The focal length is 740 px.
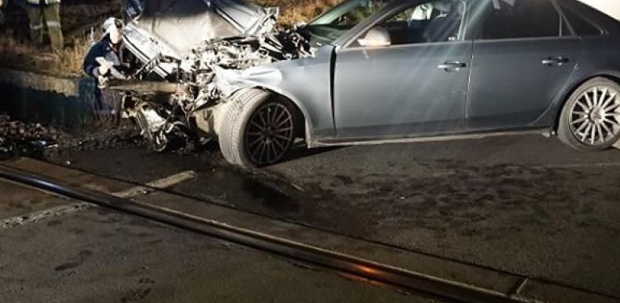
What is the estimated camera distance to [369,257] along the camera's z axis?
4618 mm

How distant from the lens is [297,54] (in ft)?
19.9

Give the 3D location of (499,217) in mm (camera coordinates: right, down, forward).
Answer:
(1334, 465, 5197)

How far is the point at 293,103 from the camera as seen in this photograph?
6188 millimetres

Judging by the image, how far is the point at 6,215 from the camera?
543cm

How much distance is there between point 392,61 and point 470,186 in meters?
1.19

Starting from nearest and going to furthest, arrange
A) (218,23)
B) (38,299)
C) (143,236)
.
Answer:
1. (38,299)
2. (143,236)
3. (218,23)

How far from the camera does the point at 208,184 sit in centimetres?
601

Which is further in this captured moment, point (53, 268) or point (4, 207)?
point (4, 207)

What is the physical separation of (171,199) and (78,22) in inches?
336

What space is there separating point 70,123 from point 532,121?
4.78m

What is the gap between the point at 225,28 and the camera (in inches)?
289

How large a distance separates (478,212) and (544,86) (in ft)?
5.29

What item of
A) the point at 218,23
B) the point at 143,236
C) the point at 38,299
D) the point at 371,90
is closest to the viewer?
the point at 38,299

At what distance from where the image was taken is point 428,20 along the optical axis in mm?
6472

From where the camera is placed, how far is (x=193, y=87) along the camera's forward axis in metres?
6.54

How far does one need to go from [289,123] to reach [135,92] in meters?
1.53

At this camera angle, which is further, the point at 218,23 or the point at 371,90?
the point at 218,23

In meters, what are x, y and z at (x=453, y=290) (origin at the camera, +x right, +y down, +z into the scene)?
(0.81, 0.78, 4.17)

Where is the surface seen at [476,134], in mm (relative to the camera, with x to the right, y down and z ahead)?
(1433, -146, 6353)

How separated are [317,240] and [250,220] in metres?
0.59

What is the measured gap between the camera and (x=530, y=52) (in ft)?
20.4
